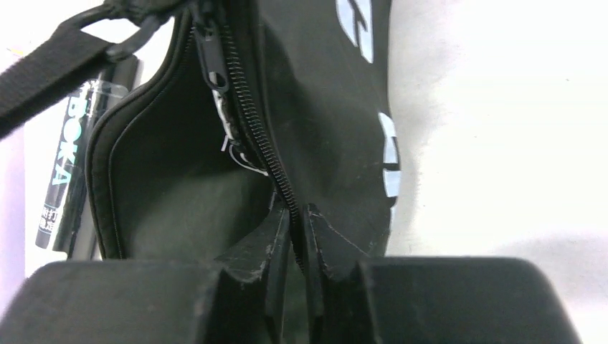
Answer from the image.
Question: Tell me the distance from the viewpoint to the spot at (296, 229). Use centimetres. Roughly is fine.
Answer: 13

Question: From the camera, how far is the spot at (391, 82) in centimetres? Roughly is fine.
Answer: 26

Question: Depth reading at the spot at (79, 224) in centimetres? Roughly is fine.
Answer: 41

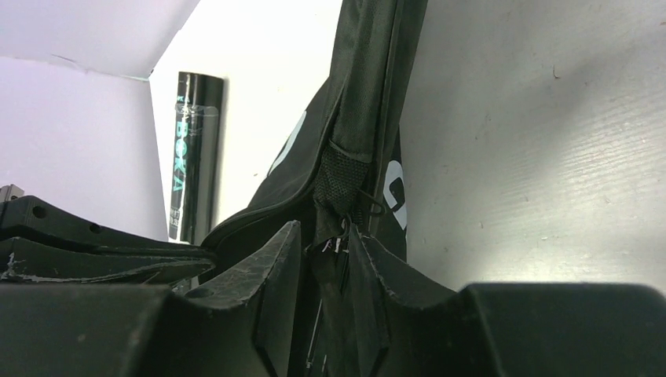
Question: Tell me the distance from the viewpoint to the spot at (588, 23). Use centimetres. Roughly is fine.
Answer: 21

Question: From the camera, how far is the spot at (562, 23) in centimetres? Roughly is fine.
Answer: 22

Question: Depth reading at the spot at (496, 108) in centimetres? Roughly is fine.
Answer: 25

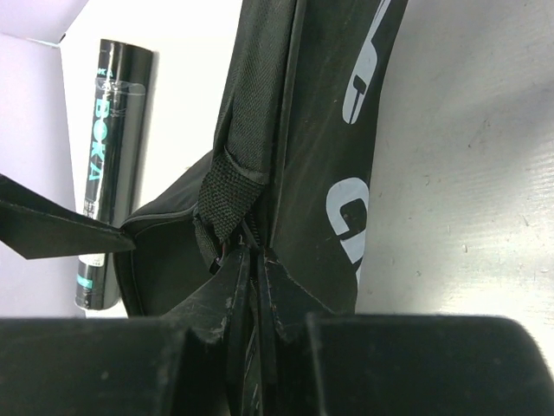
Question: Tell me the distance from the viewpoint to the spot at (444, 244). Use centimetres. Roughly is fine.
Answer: 26

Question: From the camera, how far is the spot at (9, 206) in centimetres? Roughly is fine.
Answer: 19

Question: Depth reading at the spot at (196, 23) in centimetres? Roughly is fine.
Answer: 44

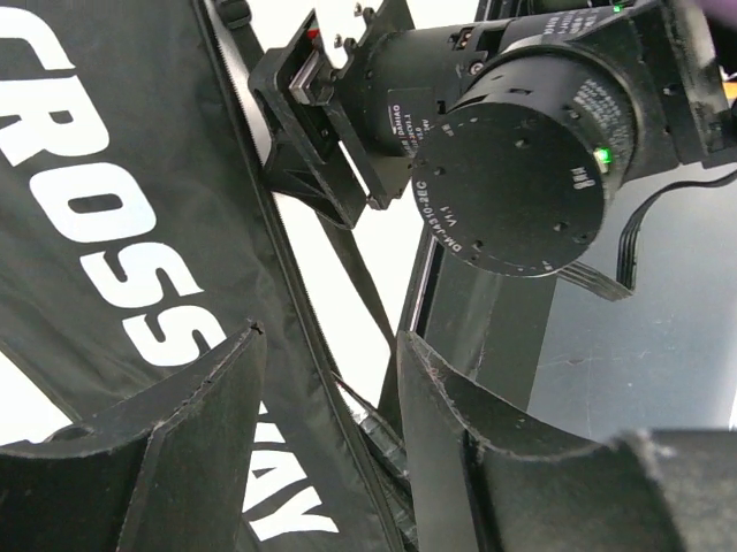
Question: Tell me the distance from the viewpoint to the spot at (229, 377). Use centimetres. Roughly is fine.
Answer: 11

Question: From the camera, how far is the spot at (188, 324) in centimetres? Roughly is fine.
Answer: 29

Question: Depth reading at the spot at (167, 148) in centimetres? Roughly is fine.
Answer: 27

